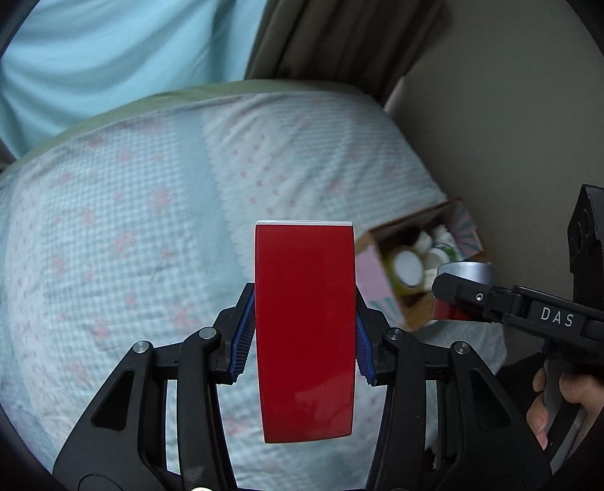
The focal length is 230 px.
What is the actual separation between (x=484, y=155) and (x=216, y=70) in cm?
98.5

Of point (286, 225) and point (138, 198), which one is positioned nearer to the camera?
point (286, 225)

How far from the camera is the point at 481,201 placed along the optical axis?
620 millimetres

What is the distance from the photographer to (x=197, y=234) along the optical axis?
1.200 ft

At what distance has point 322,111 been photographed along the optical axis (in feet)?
1.906

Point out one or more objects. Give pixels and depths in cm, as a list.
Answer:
- red carton (305,321): 8.7 cm

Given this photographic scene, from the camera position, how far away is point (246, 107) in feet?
1.659

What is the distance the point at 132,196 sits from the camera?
13.76 inches

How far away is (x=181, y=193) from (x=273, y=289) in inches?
14.70

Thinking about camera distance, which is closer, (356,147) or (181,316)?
(181,316)

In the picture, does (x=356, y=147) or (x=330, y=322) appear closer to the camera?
(x=330, y=322)

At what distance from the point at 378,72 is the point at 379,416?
1.028 metres

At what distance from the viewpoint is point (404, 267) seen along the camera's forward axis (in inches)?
15.58

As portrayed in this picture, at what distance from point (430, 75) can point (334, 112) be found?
0.438m

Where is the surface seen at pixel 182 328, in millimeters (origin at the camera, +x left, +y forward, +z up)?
(181, 298, -144)

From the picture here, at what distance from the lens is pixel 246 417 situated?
26.3cm

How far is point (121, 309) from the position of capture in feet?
0.899

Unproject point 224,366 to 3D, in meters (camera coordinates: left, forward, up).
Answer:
(0.026, 0.065, -0.044)
